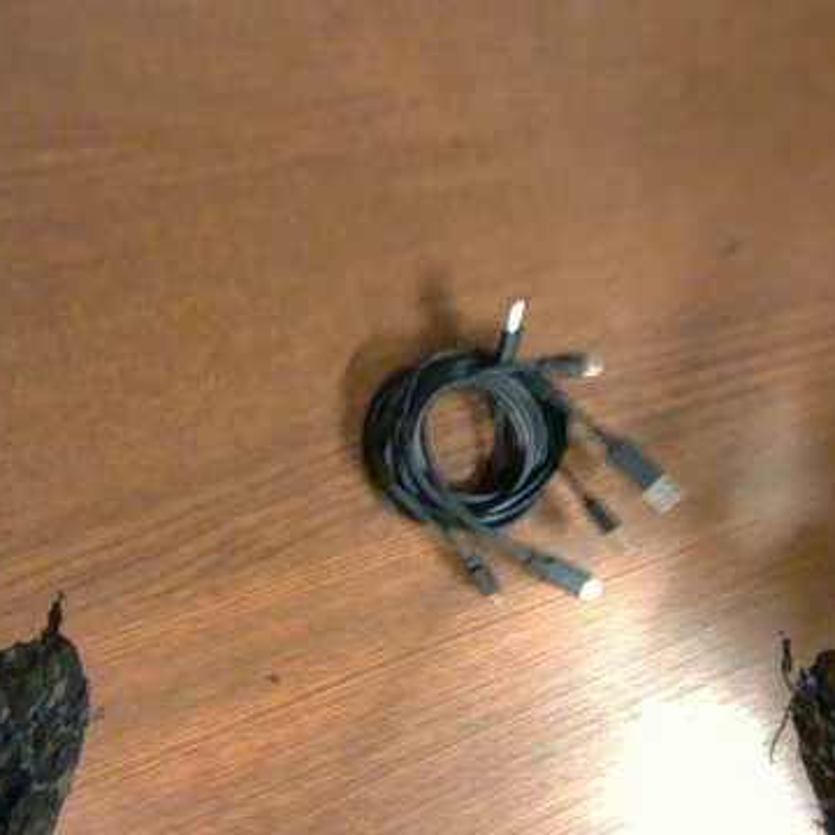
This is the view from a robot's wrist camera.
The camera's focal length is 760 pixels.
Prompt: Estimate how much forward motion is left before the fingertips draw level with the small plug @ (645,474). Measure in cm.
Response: It's 23.2cm.

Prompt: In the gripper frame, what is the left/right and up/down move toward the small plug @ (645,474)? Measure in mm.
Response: Go 87mm right and 105mm down.

